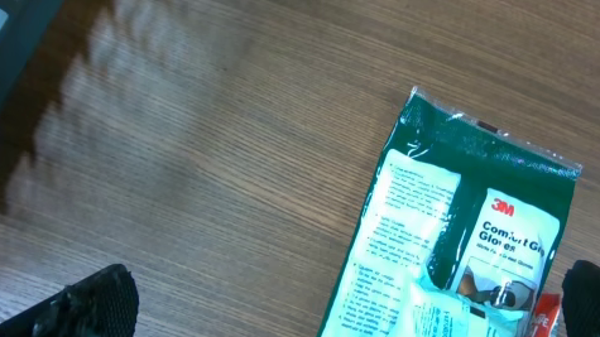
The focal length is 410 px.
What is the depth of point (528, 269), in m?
0.27
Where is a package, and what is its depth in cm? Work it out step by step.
Location: (466, 208)
Opposite edges: (357, 225), (539, 290)
Span in the image = sqrt((539 - 357)**2 + (290 - 225)**2) = 193 px
True span ~ 12.7 cm
Depth = focal length * true span / span in the image = 410 * 12.7 / 193 = 27.0 cm
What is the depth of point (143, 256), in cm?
26.1
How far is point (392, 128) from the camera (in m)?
0.29
